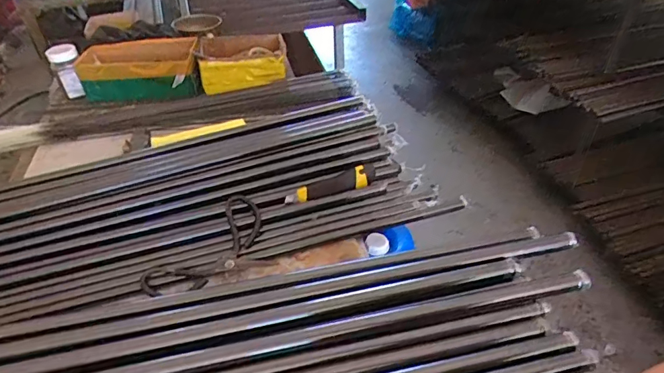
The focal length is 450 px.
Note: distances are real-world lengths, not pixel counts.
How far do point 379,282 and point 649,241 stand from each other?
1.444 m

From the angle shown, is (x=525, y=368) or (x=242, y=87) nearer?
(x=525, y=368)

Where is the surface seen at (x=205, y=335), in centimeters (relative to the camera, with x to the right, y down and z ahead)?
(-15.6, 18.4, 55.6)

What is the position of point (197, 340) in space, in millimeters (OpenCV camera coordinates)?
(-166, 190, 553)

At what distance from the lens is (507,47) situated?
2.094 metres

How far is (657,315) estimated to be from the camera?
145.9cm

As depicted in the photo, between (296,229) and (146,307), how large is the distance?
0.791 feet

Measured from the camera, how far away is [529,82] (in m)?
2.365

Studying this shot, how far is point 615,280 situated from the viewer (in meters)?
1.501

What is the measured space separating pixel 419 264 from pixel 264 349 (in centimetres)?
23.5

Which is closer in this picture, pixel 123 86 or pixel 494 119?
pixel 123 86

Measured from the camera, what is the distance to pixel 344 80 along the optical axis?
106.2 centimetres

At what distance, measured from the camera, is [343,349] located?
1.759ft

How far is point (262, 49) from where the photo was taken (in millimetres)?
1108

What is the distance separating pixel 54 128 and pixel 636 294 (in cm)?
175.4

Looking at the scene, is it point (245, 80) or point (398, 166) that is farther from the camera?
point (245, 80)

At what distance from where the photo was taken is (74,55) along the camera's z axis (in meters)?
1.034

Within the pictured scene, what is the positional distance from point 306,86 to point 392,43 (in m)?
1.789

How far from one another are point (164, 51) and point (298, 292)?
2.475ft

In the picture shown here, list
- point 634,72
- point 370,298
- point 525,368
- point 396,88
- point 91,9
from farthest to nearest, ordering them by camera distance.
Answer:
point 396,88, point 91,9, point 634,72, point 370,298, point 525,368

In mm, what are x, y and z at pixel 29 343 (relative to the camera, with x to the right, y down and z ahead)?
(-370, 193, 551)

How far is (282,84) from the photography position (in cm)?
108.3

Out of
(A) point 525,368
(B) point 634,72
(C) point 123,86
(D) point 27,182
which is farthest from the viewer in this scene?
(B) point 634,72
